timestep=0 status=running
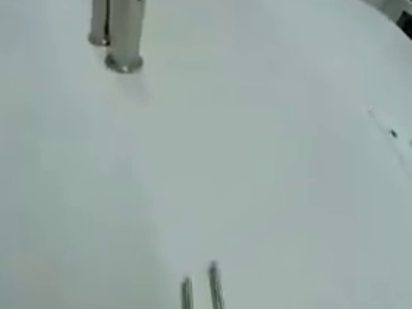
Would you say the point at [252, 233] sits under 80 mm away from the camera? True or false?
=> false
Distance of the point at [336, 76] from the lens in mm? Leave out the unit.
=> 311
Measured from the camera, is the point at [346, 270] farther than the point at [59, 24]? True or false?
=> false
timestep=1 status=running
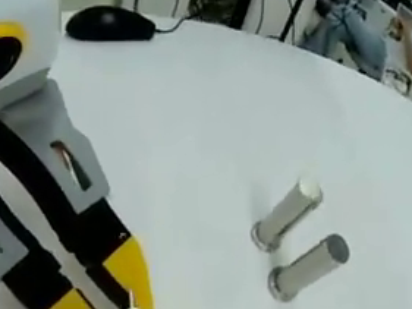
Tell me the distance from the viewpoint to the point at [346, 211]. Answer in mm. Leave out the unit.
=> 282
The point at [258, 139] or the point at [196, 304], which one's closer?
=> point at [196, 304]
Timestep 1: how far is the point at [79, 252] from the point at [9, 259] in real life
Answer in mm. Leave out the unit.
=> 33
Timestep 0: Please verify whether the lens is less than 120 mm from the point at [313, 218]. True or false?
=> false
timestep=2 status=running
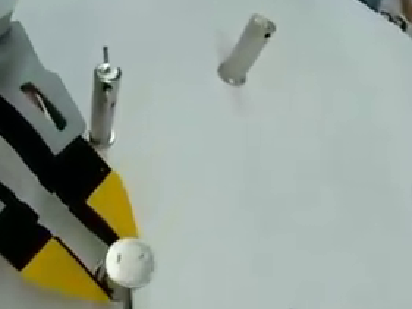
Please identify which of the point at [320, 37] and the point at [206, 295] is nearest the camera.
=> point at [206, 295]
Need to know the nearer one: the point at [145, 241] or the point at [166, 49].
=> point at [145, 241]
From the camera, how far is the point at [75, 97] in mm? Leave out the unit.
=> 203
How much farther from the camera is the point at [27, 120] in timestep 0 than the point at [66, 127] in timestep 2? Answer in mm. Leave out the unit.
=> 40
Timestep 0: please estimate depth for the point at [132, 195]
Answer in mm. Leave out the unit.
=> 151
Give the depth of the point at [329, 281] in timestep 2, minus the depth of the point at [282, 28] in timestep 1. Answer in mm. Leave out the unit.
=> -1691
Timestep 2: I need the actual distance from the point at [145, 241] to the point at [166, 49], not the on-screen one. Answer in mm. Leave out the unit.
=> 164
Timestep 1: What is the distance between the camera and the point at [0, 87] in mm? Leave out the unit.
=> 92
